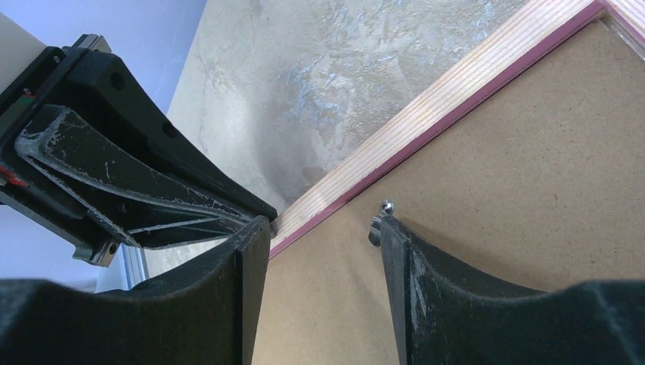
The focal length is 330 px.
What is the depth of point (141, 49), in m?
0.409
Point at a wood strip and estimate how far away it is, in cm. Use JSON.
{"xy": [547, 20], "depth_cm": 10.9}
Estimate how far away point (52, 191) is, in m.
0.134
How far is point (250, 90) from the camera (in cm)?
27.4
